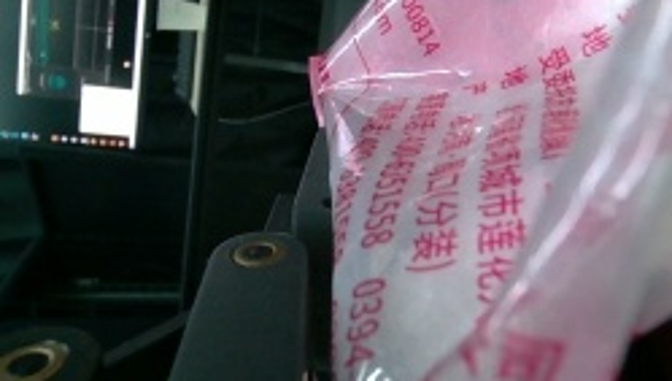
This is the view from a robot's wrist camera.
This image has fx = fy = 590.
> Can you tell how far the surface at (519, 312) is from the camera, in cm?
6.8
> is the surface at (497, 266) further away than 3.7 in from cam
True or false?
false
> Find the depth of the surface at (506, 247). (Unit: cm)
7.5
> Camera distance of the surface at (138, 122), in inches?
61.8
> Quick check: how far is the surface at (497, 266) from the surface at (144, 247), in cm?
193.2
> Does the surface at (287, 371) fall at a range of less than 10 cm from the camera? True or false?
true
